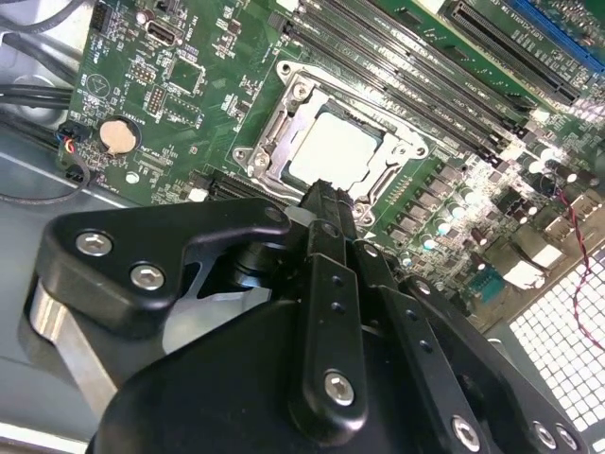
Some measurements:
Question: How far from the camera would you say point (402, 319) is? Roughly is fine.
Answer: Somewhere near 3 inches.

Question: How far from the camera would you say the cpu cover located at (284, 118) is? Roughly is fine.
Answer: Somewhere near 8 inches.

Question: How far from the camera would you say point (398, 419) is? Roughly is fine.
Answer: Somewhere near 3 inches.

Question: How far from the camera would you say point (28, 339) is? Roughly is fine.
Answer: Somewhere near 3 inches.

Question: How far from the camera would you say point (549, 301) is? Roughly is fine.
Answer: Somewhere near 9 inches.

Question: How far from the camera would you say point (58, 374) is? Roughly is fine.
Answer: Somewhere near 3 inches.

